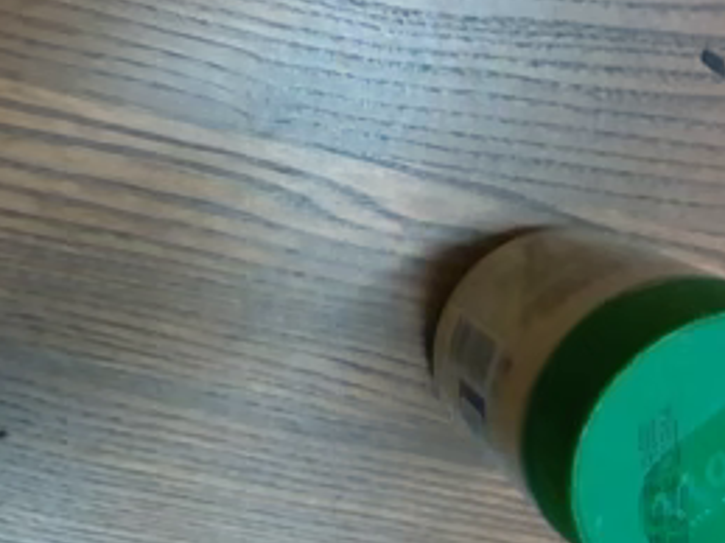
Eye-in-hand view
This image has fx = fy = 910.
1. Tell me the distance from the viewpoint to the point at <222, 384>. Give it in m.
0.254
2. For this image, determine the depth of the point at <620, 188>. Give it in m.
0.271
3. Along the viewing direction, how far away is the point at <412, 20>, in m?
0.246
